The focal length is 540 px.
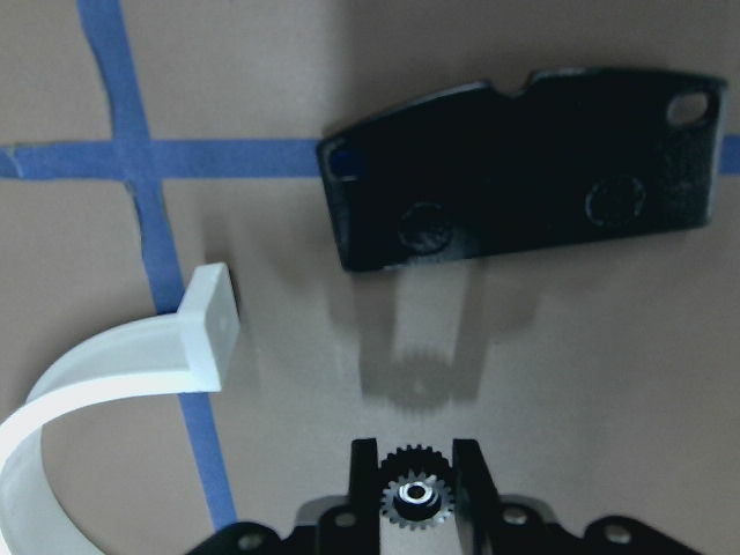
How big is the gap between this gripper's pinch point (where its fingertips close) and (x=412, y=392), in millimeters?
23

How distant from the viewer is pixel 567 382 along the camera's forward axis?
163 millimetres

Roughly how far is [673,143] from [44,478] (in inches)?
8.65

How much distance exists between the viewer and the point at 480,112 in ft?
0.381

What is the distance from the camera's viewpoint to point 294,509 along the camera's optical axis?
0.196 meters

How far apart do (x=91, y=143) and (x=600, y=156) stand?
12.0 cm

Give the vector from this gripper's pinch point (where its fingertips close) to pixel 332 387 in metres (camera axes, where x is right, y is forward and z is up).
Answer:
(-0.025, 0.007, 0.024)

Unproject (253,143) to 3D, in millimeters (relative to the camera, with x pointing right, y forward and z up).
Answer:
(-29, 129, 33)

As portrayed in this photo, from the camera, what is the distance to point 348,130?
0.393ft

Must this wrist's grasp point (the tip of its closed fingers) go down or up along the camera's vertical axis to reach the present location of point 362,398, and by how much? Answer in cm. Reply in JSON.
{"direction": "up", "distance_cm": 2.0}

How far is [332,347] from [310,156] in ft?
0.189

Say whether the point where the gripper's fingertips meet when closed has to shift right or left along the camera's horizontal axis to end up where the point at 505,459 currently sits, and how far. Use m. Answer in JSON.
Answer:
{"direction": "right", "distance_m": 0.032}

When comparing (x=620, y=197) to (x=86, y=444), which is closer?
(x=620, y=197)

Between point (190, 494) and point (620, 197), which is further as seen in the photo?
point (190, 494)

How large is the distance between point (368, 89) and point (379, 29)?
13 millimetres

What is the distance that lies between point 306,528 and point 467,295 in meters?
0.072

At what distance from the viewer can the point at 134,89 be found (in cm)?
12.3

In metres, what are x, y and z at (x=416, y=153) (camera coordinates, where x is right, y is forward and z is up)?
(0.010, 0.121, 0.029)

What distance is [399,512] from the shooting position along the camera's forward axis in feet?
0.500

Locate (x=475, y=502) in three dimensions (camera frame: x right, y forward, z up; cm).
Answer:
(2.3, 12.2, -5.1)

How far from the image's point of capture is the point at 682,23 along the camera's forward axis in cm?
11.4

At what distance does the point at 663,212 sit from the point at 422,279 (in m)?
0.060

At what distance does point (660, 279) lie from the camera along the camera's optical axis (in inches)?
5.70

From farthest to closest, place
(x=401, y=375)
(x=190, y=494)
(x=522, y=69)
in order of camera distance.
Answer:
(x=190, y=494) > (x=401, y=375) > (x=522, y=69)

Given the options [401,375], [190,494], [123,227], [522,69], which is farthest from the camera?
[190,494]

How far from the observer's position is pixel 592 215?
4.96 inches

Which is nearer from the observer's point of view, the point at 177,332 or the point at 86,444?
the point at 177,332
